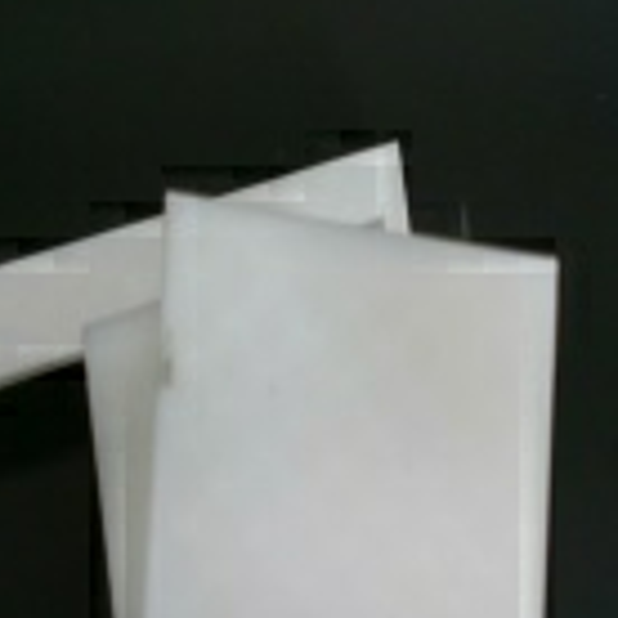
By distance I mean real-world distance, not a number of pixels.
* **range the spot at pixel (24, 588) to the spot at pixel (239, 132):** 12.3cm
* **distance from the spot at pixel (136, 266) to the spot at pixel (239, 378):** 14.2cm
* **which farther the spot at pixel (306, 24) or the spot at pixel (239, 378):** the spot at pixel (306, 24)
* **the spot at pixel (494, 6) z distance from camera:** 28.2cm
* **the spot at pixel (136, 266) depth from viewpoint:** 23.2cm
